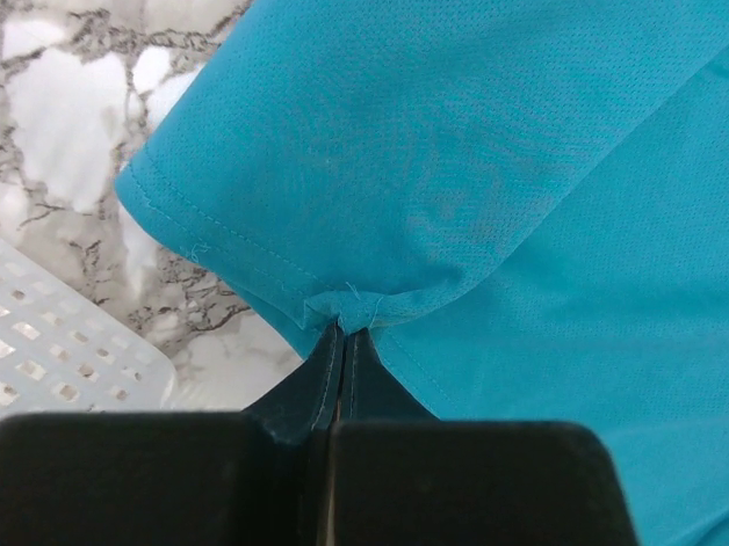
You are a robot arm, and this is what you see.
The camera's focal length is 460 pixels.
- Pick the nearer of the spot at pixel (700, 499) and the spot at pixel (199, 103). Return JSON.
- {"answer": "spot at pixel (199, 103)"}
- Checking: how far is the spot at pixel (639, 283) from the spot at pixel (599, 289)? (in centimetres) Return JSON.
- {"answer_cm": 1.5}
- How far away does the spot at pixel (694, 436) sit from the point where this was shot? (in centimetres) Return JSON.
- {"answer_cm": 19.5}
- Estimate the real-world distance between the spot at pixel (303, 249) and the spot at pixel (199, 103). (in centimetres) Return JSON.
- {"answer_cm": 5.4}
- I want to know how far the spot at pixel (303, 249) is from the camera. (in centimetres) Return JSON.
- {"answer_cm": 15.3}
